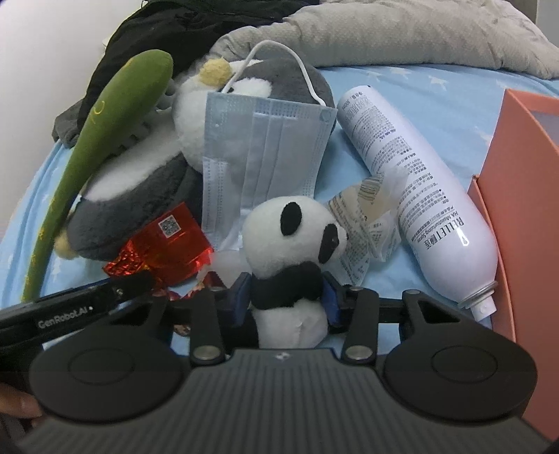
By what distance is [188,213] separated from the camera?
200 millimetres

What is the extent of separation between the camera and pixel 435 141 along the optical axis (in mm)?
235

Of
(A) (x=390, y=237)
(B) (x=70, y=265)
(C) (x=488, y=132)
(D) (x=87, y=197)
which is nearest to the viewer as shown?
(A) (x=390, y=237)

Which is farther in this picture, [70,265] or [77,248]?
[70,265]

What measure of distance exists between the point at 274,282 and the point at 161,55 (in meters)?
0.20

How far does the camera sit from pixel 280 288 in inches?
4.83

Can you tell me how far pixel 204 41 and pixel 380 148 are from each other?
13.48 inches

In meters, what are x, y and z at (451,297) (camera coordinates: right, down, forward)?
(0.112, 0.055, 0.141)

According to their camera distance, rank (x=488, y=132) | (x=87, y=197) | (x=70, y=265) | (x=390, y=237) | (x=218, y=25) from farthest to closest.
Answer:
(x=218, y=25)
(x=70, y=265)
(x=488, y=132)
(x=87, y=197)
(x=390, y=237)

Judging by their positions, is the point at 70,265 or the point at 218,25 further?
the point at 218,25

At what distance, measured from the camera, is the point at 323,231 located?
0.417 ft

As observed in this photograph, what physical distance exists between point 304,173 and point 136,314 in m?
0.16

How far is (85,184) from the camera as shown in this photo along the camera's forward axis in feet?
0.63

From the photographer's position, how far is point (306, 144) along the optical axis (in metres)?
0.19

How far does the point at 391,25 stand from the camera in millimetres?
287

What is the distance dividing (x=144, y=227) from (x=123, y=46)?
352 millimetres

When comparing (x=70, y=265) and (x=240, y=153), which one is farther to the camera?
(x=70, y=265)

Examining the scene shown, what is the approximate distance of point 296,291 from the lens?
0.12 metres

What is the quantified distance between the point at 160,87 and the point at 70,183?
12.4 centimetres

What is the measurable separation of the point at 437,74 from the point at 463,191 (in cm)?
27.6

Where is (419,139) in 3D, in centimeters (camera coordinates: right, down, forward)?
(10.7, -6.0, 18.0)

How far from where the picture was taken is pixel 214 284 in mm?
165

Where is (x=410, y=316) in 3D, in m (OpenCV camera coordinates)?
(0.040, 0.032, 0.070)
